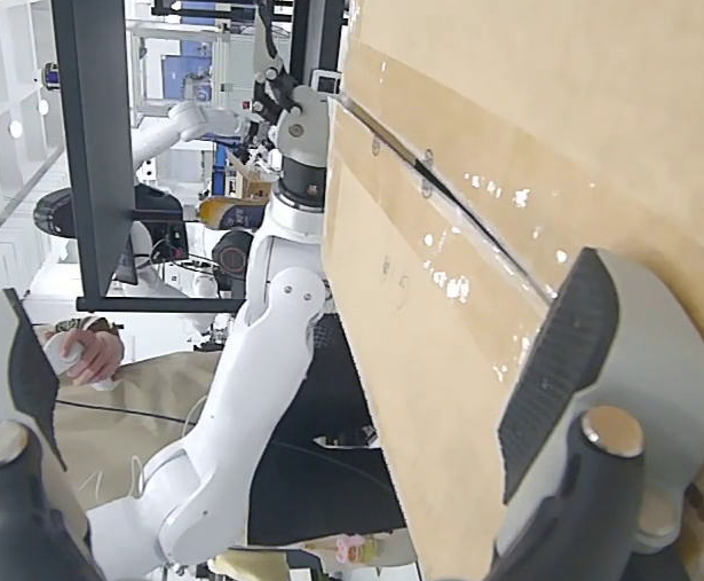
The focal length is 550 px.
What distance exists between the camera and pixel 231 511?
1.898ft

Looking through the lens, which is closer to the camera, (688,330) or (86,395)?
(688,330)

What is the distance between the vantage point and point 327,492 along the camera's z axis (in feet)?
3.11

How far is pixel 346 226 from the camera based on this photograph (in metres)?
0.30

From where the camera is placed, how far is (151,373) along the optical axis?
0.98 meters

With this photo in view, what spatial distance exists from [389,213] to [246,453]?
39.6 cm

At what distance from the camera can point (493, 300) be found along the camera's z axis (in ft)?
0.51

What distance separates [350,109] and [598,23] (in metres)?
0.20

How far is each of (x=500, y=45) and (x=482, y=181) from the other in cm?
3.7

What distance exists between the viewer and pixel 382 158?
23.8 cm

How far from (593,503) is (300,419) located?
0.92 meters

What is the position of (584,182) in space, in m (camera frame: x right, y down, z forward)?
(0.047, -0.021, 0.114)

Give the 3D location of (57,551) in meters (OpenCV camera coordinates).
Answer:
(-0.035, 0.031, 0.066)

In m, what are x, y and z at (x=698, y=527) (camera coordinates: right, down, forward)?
(0.054, 0.037, 0.091)

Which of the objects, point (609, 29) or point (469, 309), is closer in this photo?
point (609, 29)

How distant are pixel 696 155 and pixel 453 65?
0.10 metres

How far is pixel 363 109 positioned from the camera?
264 mm

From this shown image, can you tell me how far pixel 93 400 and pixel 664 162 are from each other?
3.266 feet

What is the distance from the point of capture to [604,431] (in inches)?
2.98

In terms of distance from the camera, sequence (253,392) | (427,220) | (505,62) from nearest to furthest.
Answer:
(505,62), (427,220), (253,392)

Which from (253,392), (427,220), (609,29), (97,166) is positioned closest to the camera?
(609,29)

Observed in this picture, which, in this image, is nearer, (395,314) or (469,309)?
(469,309)

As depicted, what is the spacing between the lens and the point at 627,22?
98 millimetres
